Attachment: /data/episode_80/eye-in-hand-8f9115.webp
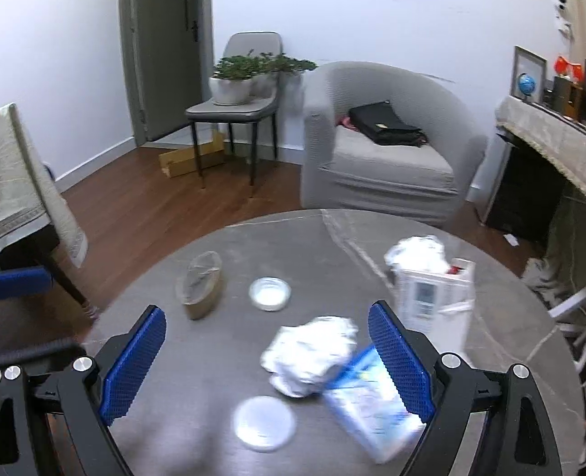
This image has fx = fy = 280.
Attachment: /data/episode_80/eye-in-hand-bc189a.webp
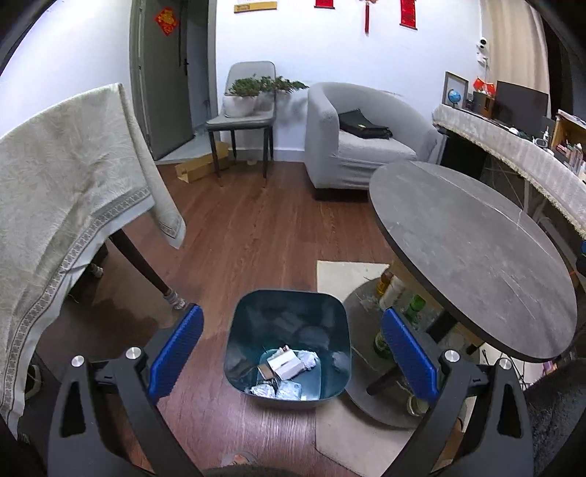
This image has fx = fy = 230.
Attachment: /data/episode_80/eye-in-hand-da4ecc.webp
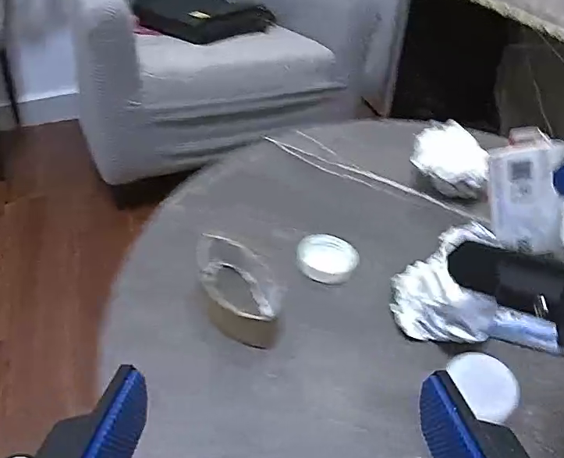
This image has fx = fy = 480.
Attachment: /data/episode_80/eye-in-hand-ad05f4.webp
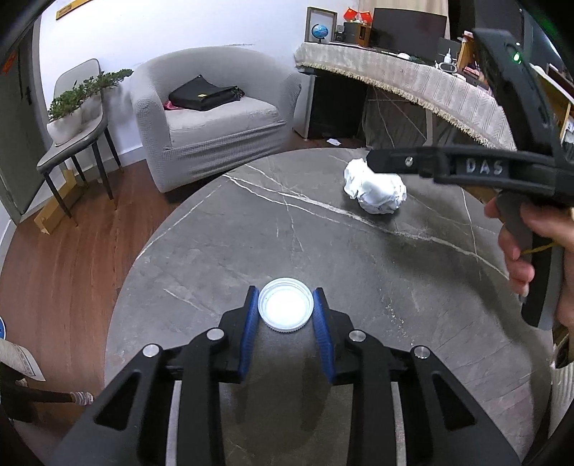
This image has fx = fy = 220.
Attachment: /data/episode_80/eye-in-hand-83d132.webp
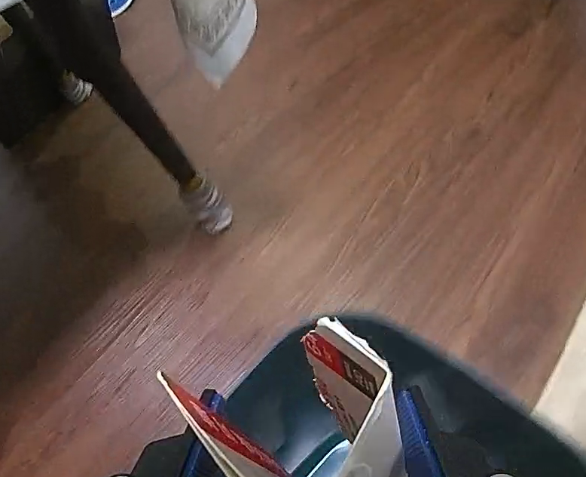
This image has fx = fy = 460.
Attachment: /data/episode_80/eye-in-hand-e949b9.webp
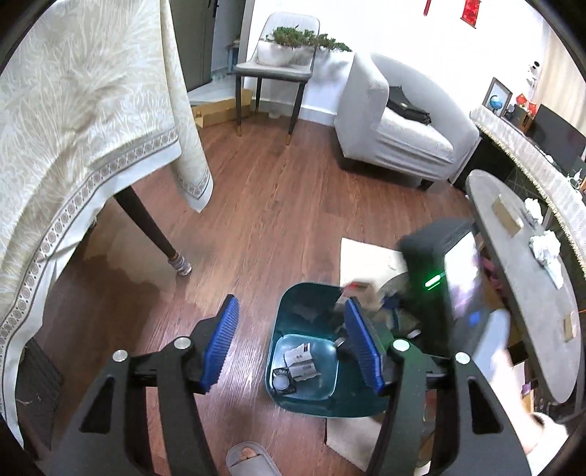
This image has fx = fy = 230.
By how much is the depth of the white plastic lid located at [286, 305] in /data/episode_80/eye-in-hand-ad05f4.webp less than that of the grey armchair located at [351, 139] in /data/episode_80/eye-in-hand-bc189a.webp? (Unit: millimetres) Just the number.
960
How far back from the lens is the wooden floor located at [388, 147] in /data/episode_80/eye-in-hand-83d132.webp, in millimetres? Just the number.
714
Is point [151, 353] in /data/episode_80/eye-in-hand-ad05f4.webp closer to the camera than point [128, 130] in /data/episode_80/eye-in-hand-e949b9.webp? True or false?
True
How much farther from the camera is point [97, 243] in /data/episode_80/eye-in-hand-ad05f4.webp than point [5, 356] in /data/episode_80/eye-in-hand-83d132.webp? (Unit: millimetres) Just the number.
149
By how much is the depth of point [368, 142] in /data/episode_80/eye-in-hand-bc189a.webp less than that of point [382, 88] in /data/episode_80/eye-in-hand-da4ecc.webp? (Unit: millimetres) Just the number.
550
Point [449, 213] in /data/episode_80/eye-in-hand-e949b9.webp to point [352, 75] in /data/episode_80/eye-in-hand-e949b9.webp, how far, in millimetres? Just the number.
974
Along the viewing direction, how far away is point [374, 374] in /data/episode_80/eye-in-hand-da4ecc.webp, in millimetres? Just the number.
217
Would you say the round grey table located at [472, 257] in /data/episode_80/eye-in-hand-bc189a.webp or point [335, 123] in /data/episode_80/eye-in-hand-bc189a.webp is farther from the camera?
point [335, 123] in /data/episode_80/eye-in-hand-bc189a.webp
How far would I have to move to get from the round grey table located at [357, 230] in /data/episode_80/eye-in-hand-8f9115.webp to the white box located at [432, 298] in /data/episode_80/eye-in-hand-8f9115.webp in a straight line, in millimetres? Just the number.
166
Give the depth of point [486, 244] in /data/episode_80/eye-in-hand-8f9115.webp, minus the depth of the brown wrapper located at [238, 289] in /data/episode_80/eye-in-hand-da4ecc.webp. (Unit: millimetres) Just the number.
886
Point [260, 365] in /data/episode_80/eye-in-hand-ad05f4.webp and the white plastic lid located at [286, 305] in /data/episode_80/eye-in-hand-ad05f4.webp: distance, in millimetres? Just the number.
37
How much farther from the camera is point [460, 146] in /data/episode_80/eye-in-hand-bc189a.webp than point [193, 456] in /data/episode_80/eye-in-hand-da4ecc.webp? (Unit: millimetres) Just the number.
1013
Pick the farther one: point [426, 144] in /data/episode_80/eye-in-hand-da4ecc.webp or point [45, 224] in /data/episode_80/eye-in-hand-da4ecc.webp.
point [45, 224] in /data/episode_80/eye-in-hand-da4ecc.webp
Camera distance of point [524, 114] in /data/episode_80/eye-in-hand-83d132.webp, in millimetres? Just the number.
728
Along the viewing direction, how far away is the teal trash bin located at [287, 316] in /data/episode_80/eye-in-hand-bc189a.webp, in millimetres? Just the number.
518
